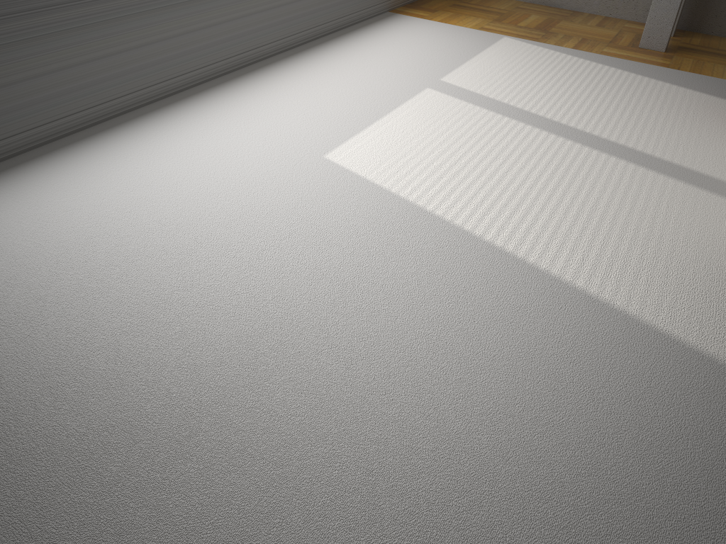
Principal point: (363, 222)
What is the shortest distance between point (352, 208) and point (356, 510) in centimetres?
135

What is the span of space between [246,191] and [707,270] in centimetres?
183

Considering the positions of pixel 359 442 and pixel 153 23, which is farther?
pixel 153 23

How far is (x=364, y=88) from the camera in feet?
12.4

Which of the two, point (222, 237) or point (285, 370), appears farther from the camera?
point (222, 237)

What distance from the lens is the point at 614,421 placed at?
170 centimetres

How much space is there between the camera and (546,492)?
59.1 inches

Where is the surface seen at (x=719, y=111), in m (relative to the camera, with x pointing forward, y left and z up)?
(3.88, -2.21, 0.68)

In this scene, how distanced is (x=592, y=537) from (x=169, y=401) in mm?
1083

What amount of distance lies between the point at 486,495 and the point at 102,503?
88 cm

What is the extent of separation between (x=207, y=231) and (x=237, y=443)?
985 millimetres

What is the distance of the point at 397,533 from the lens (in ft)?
4.55

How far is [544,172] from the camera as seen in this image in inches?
117

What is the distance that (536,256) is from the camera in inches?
93.0

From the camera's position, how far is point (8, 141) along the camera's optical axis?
8.88 feet

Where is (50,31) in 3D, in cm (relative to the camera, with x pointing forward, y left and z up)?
(272, 136, 83)

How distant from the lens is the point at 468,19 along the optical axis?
5.46m

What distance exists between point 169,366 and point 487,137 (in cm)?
212

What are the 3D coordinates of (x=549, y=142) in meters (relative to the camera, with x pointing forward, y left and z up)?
(3.30, -0.98, 0.42)

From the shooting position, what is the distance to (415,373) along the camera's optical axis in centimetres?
180

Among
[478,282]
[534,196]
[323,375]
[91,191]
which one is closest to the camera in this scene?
[323,375]

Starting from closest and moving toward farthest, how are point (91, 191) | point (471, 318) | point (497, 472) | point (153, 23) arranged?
point (497, 472) < point (471, 318) < point (91, 191) < point (153, 23)

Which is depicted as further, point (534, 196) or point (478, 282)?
point (534, 196)
